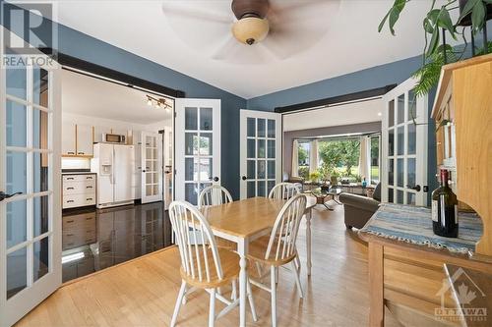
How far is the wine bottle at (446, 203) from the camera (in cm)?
91.1
